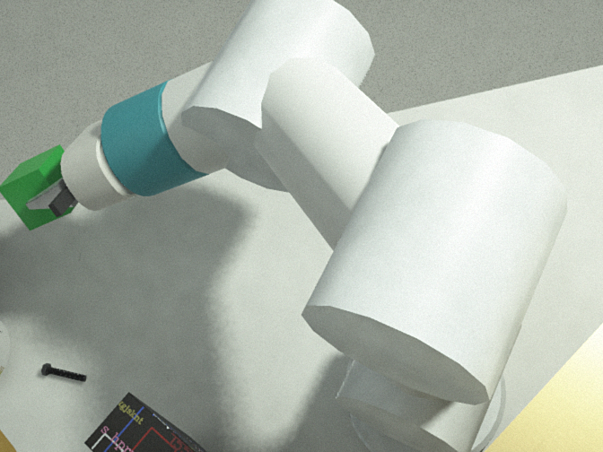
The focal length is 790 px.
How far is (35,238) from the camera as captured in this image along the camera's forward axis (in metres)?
0.728

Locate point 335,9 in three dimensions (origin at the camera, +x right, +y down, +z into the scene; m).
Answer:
(0.021, -0.135, 0.494)

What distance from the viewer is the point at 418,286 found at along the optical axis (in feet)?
1.070

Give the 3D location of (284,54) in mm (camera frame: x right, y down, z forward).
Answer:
(-11, -103, 477)

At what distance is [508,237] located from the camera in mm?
340

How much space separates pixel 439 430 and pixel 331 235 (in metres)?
0.160

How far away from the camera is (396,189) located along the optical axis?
1.157 feet

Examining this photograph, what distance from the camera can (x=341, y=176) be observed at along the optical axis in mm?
393

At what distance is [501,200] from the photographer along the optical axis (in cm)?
34.2

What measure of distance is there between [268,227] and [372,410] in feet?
0.811

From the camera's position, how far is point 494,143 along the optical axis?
13.75 inches

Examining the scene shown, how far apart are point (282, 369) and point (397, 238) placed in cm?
34.2

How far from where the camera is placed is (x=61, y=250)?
720 millimetres

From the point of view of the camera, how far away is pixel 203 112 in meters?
0.481

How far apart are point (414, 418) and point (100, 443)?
18.8cm

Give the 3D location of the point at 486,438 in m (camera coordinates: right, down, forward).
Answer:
(0.135, 0.155, 0.585)
